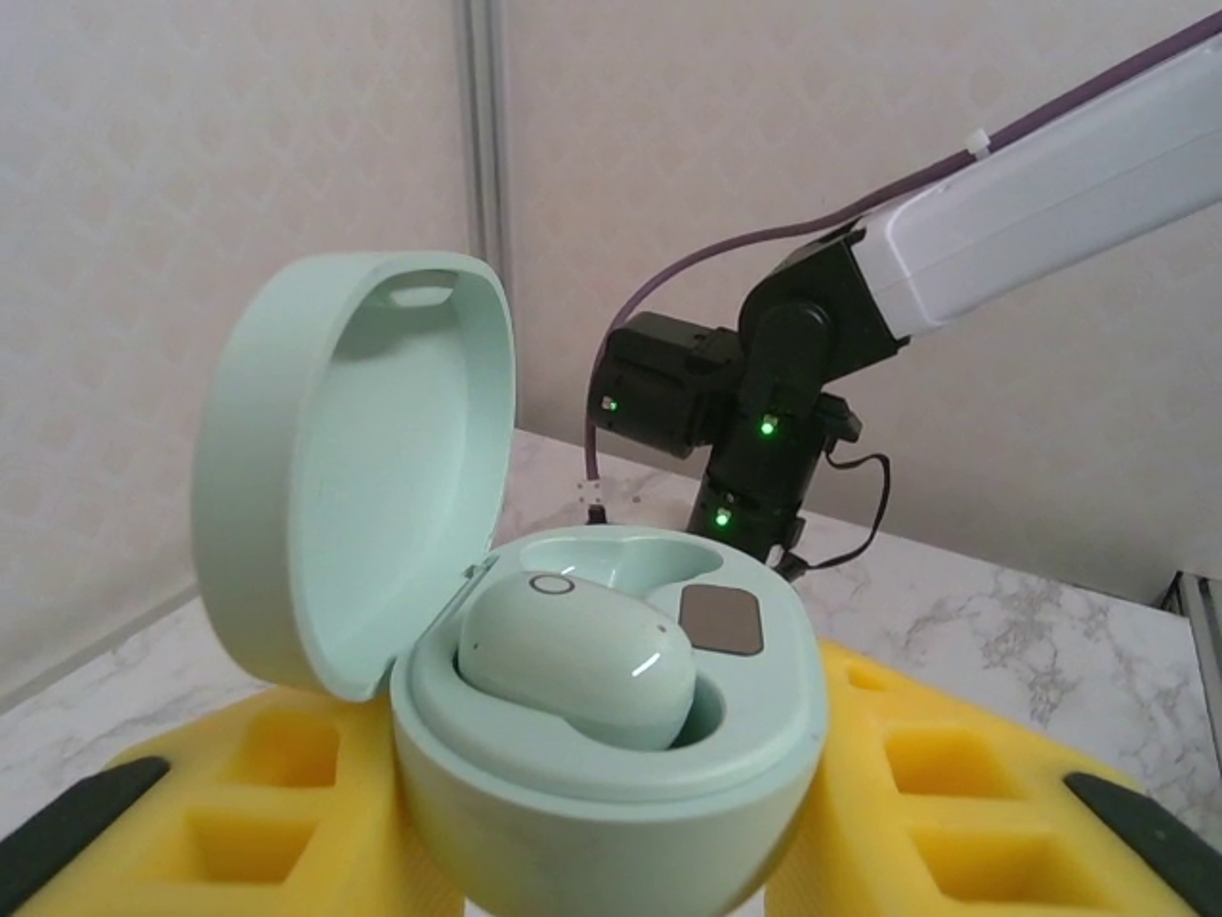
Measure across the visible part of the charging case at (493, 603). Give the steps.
Real size ≈ 5.8 cm
Endpoints: (235, 330), (758, 884)
Apparent size = sqrt((758 - 235)^2 + (884 - 330)^2) = 762 px
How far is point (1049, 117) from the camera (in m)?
0.29
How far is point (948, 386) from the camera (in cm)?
68.6
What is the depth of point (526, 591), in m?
0.07
